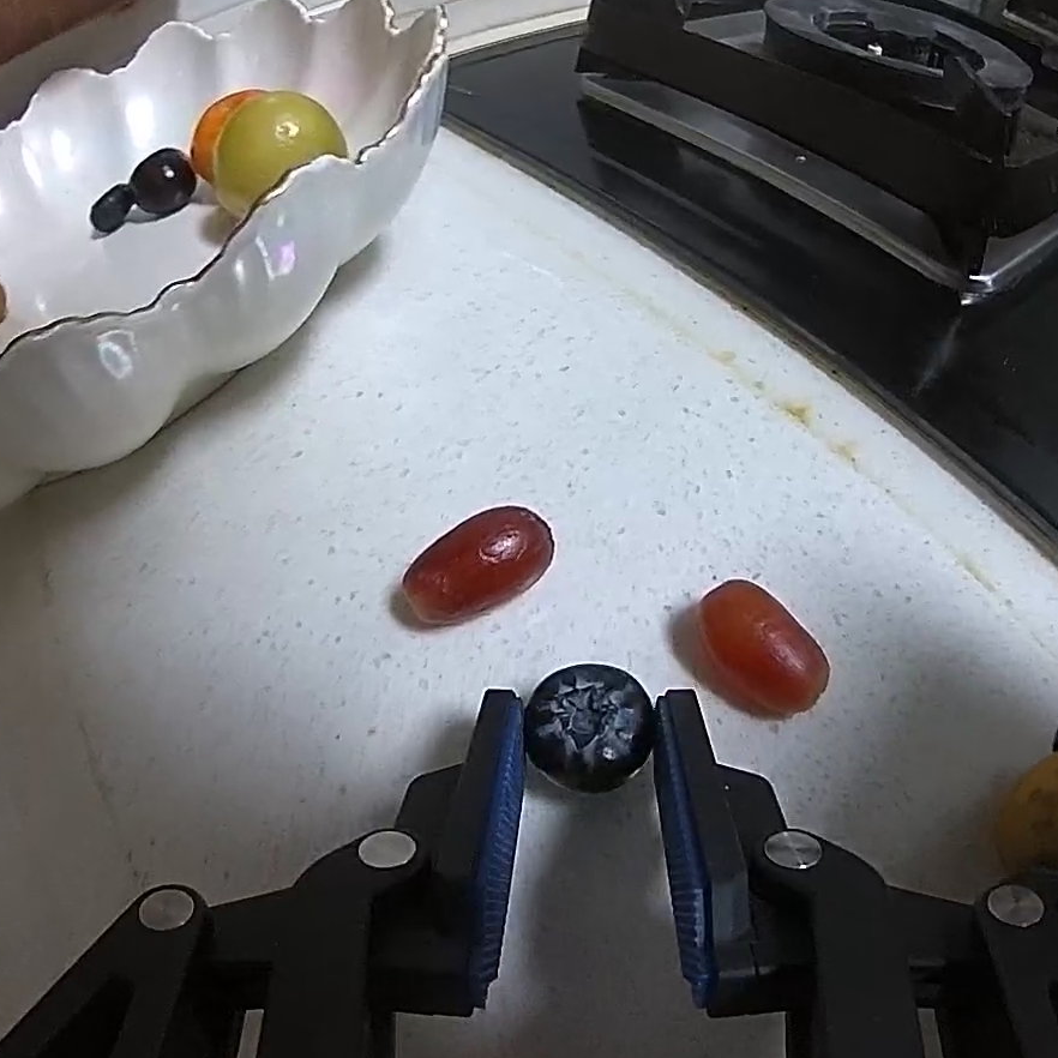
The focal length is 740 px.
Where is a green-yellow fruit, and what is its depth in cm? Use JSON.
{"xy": [272, 133], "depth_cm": 19.7}
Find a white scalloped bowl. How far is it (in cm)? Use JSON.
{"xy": [126, 328], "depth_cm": 11.9}
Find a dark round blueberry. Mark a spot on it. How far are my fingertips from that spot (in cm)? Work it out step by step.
Where the fingertips would meet: at (585, 716), depth ≈ 13.1 cm
Dark round blueberry: at (593, 717), depth ≈ 11.7 cm
Ahead = object depth − fingertip depth = 11.7 − 13.1 = -1.4 cm
Right of the fingertips ≈ 0.1 cm
Down from the fingertips ≈ -0.3 cm
Distance = √(ahead² + right² + down²) = √((-1.4)² + 0.1² + (-0.3)²) = 1.4 cm
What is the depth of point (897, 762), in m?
0.130
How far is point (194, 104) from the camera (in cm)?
26.9
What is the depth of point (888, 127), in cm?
18.7
